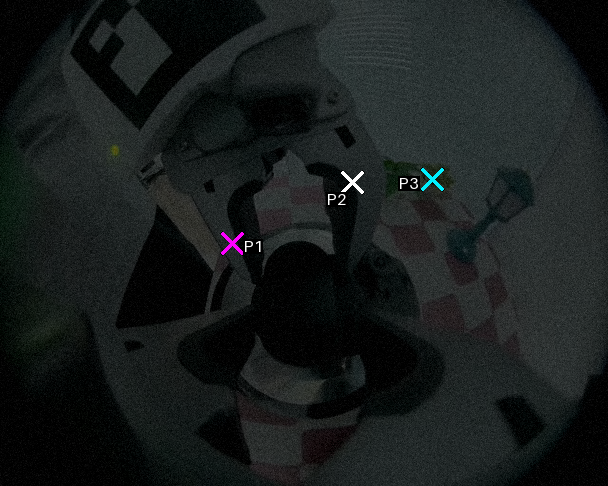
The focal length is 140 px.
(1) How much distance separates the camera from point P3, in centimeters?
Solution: Roughly 23.3 cm.
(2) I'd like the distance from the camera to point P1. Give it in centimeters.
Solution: Roughly 10.8 cm.
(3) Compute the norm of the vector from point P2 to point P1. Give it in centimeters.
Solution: Roughly 10.1 cm.
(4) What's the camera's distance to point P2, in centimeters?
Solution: Roughly 9.1 cm.
